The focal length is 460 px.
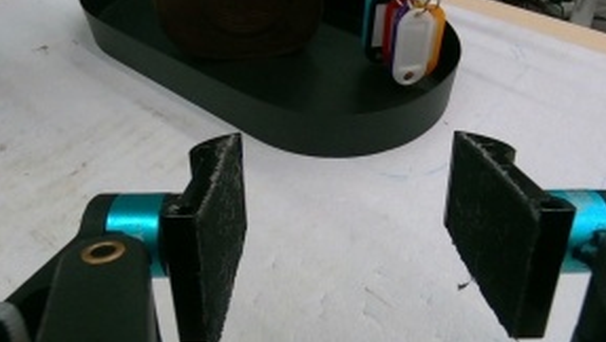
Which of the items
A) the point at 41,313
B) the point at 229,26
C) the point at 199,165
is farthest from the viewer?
the point at 229,26

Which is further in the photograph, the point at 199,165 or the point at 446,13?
the point at 446,13

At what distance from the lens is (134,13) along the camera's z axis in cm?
38.1

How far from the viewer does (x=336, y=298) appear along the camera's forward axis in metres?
0.19

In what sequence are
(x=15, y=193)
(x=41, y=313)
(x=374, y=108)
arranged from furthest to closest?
(x=374, y=108)
(x=15, y=193)
(x=41, y=313)

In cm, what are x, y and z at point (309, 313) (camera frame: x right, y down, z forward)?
(0.3, 6.0, 18.9)

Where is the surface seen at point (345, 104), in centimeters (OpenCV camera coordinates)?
(2.7, -4.1, 29.0)

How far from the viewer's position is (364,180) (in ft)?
0.80

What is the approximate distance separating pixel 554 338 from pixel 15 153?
0.950 ft

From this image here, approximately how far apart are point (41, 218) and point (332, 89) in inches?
7.21

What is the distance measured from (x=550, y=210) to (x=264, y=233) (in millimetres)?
158

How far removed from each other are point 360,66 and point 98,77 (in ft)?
0.59

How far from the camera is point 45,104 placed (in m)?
0.30

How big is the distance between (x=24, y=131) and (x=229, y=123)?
0.404 ft

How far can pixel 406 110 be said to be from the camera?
243mm

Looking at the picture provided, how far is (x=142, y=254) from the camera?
2.91 inches

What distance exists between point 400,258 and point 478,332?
0.04 metres

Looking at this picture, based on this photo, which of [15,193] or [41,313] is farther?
[15,193]

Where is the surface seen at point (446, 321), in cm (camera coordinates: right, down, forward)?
(5.9, 6.2, 18.5)

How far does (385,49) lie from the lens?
286 millimetres

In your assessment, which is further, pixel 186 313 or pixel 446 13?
pixel 446 13

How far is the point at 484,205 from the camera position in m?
0.10

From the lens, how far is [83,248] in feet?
0.24
